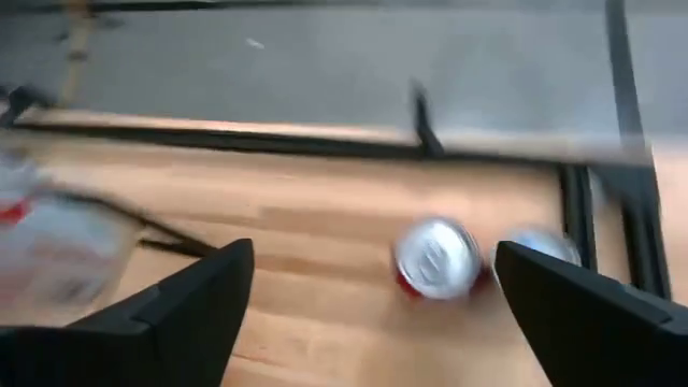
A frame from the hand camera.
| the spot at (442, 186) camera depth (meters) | 0.383 |
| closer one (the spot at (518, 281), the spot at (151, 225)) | spot at (518, 281) |
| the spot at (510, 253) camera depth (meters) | 0.100 |
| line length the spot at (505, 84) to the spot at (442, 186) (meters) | 1.118 |
